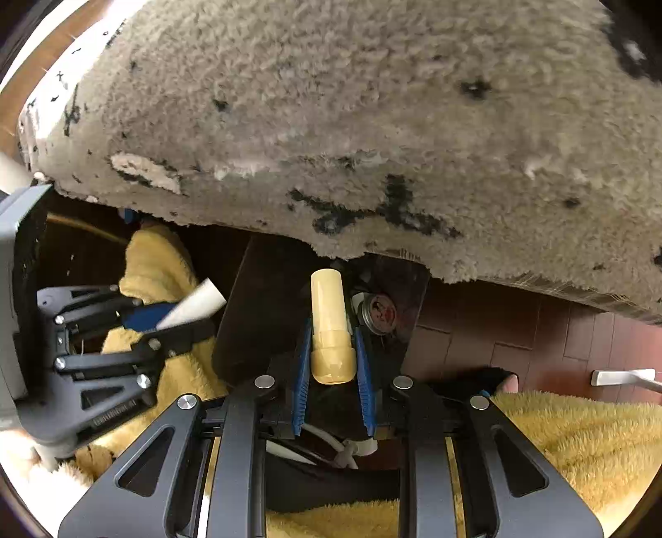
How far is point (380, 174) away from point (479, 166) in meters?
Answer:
0.043
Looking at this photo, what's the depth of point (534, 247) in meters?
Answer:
0.101
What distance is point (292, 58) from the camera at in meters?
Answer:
0.061
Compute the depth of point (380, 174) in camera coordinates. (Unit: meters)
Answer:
0.103
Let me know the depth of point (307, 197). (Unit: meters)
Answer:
0.141
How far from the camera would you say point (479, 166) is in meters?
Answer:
0.076
